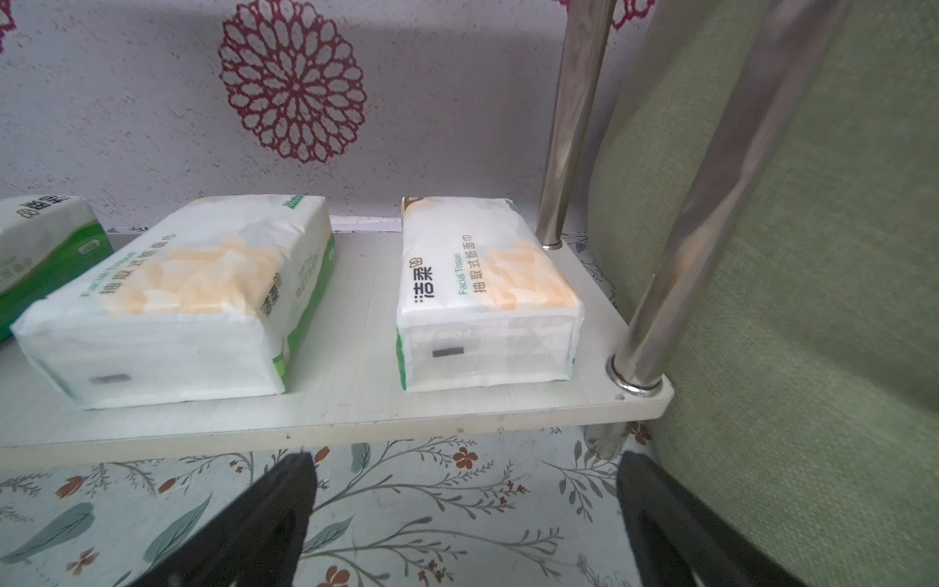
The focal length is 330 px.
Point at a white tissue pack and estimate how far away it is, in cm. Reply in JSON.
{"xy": [490, 308], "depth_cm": 14.9}
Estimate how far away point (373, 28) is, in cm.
39.5
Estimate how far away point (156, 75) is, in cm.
39.1
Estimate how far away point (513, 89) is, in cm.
44.6
